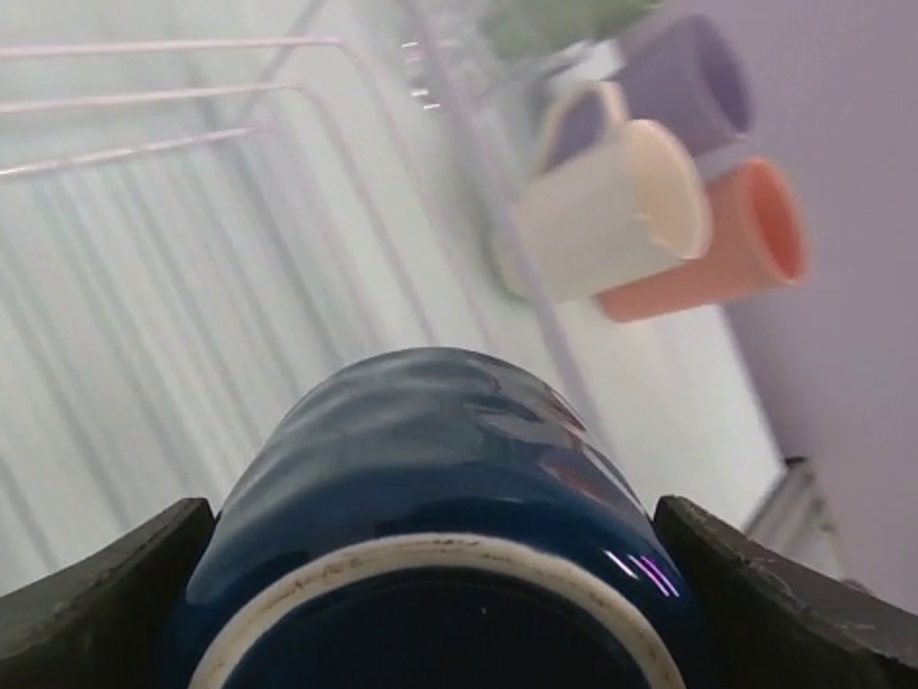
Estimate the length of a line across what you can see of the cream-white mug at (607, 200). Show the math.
True size: about 12.0 cm
Endpoints: (562, 96), (641, 276)
Apparent size = sqrt((641 - 562)^2 + (276 - 96)^2) = 197 px
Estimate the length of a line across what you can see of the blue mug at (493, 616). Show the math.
True size: about 6.8 cm
Endpoints: (172, 616), (701, 616)
Apparent size = 701 - 172 = 529 px
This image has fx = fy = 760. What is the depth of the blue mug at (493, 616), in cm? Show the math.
Depth = focal length * true size / apparent size = 760 * 6.8 / 529 = 9.8 cm
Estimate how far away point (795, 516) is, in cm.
70.4
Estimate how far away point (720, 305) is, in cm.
74.3
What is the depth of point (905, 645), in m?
0.075
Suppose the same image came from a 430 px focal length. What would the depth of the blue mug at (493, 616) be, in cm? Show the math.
Depth = focal length * true size / apparent size = 430 * 6.8 / 529 = 5.5 cm
